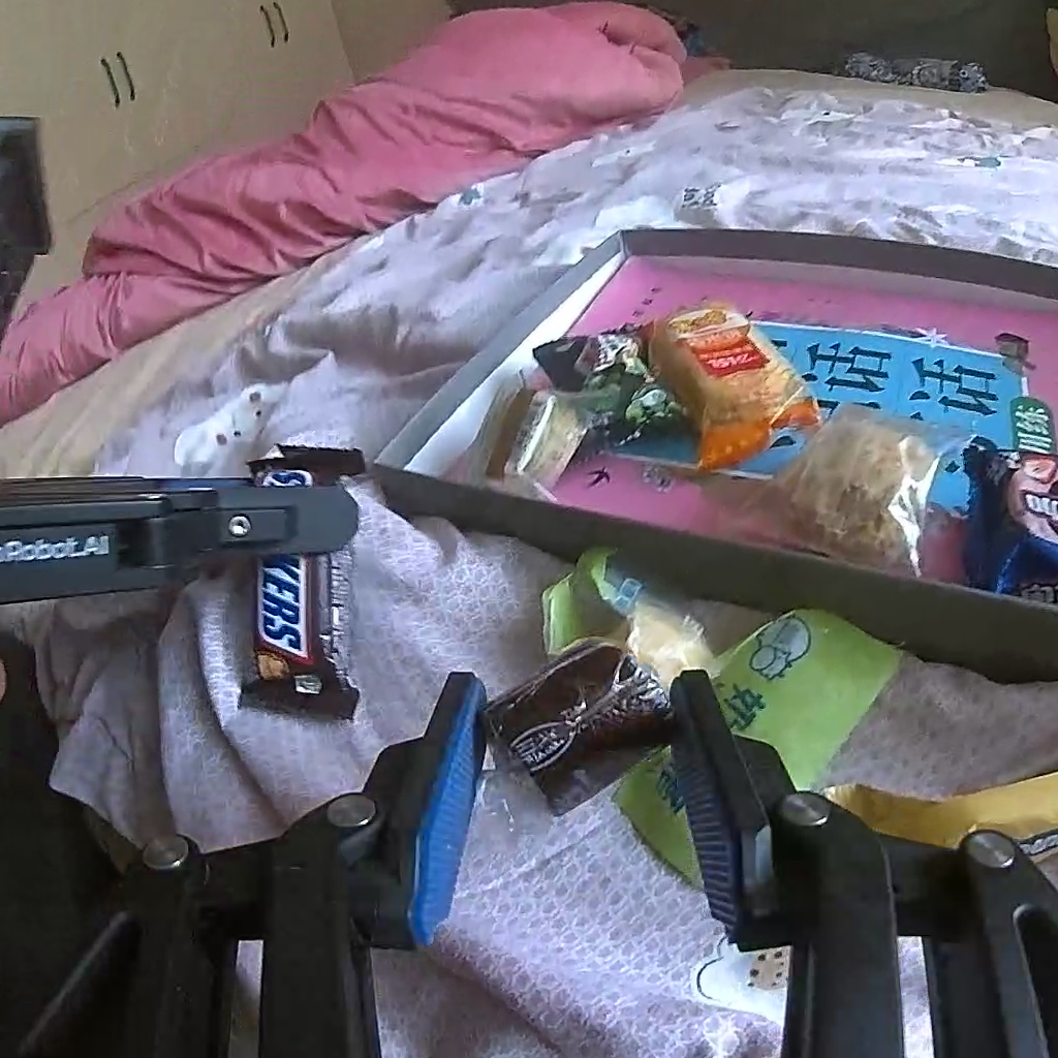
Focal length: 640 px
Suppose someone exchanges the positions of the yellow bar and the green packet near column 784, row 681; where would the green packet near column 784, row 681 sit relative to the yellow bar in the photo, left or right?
right

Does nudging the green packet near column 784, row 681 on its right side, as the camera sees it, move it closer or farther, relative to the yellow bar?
farther

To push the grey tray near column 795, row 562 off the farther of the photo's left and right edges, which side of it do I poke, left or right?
right

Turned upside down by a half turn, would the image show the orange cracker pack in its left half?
yes

